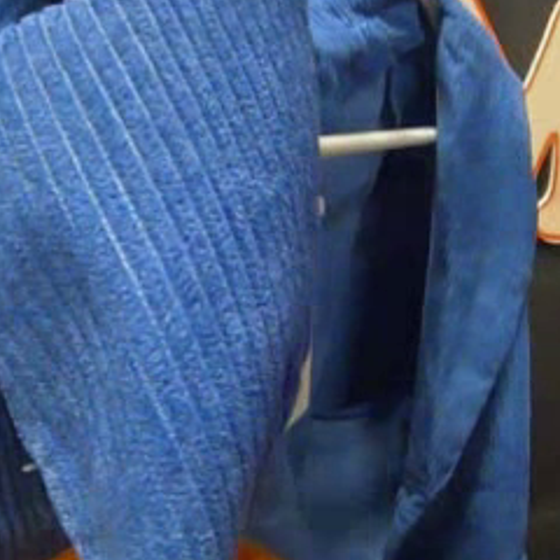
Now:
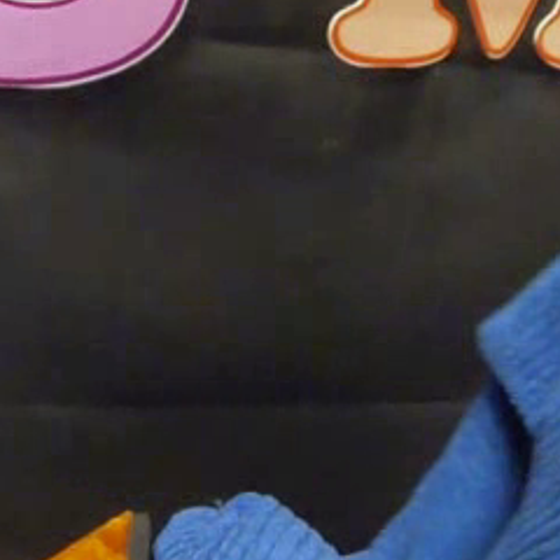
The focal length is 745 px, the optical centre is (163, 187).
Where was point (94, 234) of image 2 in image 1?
hidden
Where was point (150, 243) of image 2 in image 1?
hidden
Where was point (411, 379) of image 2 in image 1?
hidden
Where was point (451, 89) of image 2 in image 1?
hidden
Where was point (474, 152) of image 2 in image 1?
hidden
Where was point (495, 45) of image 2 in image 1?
hidden
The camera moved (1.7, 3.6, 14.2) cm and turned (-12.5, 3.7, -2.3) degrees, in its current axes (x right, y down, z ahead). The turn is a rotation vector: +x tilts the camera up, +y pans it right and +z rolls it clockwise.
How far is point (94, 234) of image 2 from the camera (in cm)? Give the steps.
In image 1: hidden, so can't triangulate
Depth ≈ 56.1 cm
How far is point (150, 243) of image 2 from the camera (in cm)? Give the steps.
In image 1: hidden, so can't triangulate
Depth ≈ 56.8 cm
